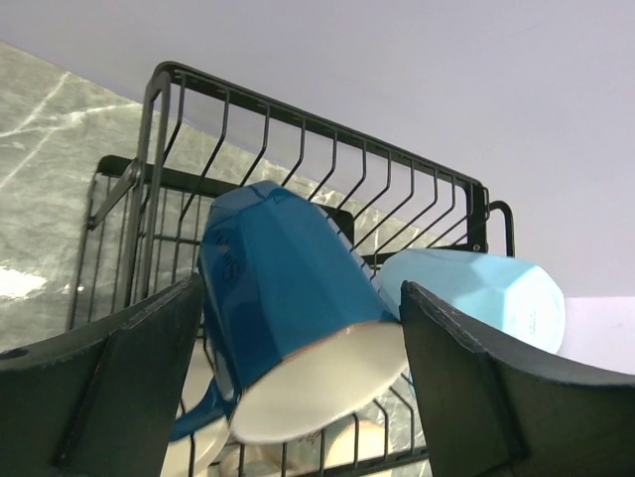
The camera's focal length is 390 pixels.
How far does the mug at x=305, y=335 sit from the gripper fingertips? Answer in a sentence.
Measured at the fingertips, my distance to the mug at x=305, y=335 is 2.1 cm.

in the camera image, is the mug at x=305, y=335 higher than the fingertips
No.

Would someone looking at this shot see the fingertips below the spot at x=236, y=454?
No.

